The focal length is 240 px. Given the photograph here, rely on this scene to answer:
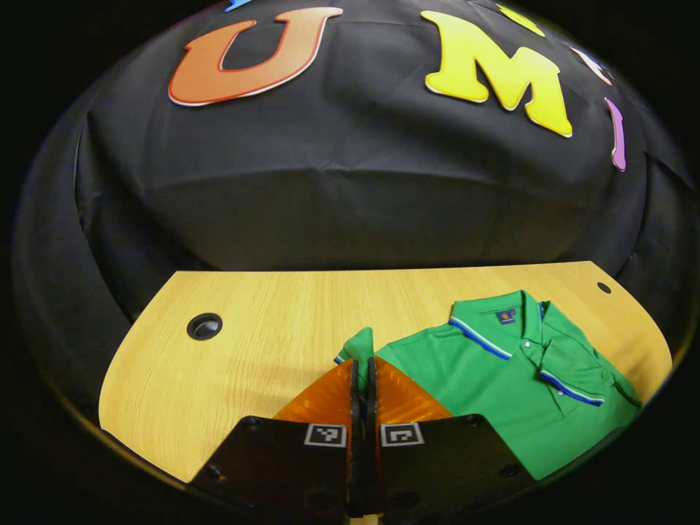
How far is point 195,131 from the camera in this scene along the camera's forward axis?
0.250 meters

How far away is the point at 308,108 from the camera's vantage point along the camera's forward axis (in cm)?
26.2

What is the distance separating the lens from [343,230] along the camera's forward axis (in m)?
0.366

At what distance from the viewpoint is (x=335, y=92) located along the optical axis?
251 mm

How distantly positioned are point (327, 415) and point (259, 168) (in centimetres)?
34.3

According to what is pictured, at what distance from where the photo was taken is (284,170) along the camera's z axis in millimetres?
308

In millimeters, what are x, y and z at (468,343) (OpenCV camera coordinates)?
(144, 113, 244)

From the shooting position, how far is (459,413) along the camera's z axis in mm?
160

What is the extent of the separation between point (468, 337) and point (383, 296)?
5.37 inches

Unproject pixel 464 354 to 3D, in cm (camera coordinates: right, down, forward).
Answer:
(13.2, 12.3, 23.0)

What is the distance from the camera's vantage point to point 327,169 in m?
0.312

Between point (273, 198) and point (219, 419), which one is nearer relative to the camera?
point (219, 419)

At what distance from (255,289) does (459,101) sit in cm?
46.6

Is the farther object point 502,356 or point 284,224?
point 284,224

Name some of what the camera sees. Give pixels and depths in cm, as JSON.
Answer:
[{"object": "green polo shirt", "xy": [507, 386], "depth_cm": 17.2}, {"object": "wooden table", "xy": [251, 349], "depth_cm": 23.5}]

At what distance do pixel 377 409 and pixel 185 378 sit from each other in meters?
0.234

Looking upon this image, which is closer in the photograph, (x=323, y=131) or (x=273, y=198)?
(x=323, y=131)

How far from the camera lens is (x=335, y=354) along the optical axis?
0.236 meters
